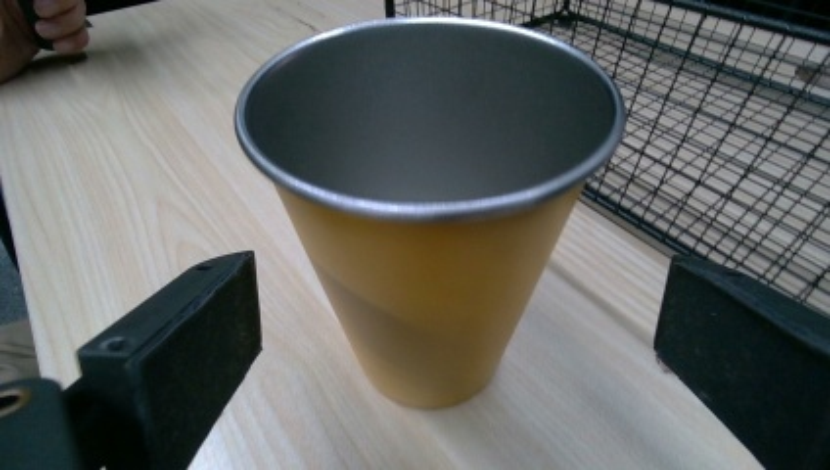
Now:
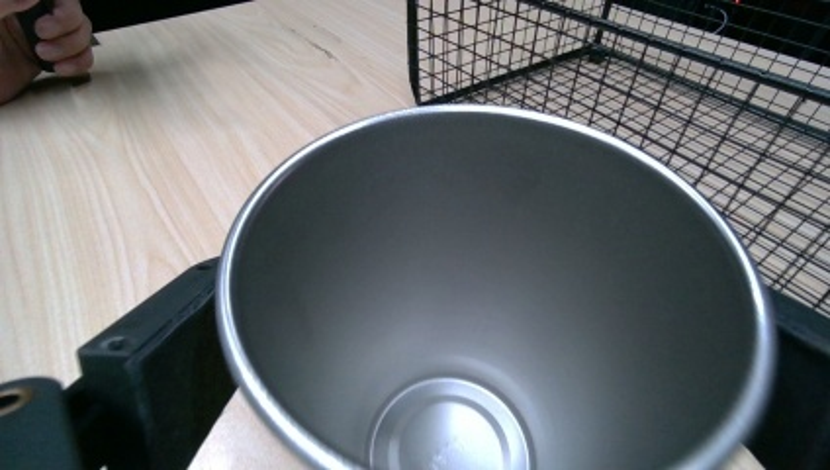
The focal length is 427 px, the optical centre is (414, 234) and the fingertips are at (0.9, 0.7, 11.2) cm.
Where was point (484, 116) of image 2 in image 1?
[438, 26]
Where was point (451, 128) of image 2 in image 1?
[411, 38]
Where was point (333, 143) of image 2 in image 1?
[314, 46]
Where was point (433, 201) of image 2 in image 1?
[400, 102]
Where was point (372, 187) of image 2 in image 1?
[349, 86]
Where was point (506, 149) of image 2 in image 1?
[457, 51]
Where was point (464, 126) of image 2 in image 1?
[423, 36]
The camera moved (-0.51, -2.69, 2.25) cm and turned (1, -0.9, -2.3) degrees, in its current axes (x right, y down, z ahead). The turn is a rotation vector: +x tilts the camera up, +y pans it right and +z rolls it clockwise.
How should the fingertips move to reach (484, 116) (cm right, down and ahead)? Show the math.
Same point in image 1: (438, 26)
Lens distortion: small
With the camera's turn undone = (438, 26) rotated by (-1, 0.9, 2.3) degrees = (453, 36)
Shift in y = 36 − 116 = -80 px
Pixels from centre = 36 − 234 = -198 px
Depth = (focal length × move down − pixels from centre × move ahead) ÷ shift = (427 × (-2.69) − (-198) × 2.25) ÷ (-80) = (-1148.63 − (-445.5)) ÷ (-80) = -703.13 ÷ (-80) = 8.8 cm
Right of the camera = (x − centre x) × depth ÷ focal length = (484 − 414) × 8.8 ÷ 427 = 1.4 cm
Down from the camera = (y − centre y) × depth ÷ focal length = (116 − 234) × 8.8 ÷ 427 = -2.4 cm
From the fingertips = (right, down, depth) − fingertips = (1.4, -2.4, 8.8) − (0.9, 0.7, 11.2) = (0.5, -3.1, -2.4) cm
Is that point where the fingertips would close? no
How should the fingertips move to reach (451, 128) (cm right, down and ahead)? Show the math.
Same point in image 1: (411, 38)
Lens distortion: small
With the camera's turn undone = (411, 38) rotated by (-1, 0.9, 2.3) degrees = (425, 47)
Shift in y = 47 − 128 = -81 px
Pixels from centre = 47 − 234 = -187 px
Depth = (focal length × move down − pixels from centre × move ahead) ÷ shift = (427 × (-2.69) − (-187) × 2.25) ÷ (-81) = (-1148.63 − (-420.75)) ÷ (-81) = -727.88 ÷ (-81) = 9.0 cm
Right of the camera = (x − centre x) × depth ÷ focal length = (451 − 414) × 9.0 ÷ 427 = 0.8 cm
Down from the camera = (y − centre y) × depth ÷ focal length = (128 − 234) × 9.0 ÷ 427 = -2.2 cm
From the fingertips = (right, down, depth) − fingertips = (0.8, -2.2, 9.0) − (0.9, 0.7, 11.2) = (-0.1, -2.9, -2.2) cm
Is that point where the fingertips would close? no
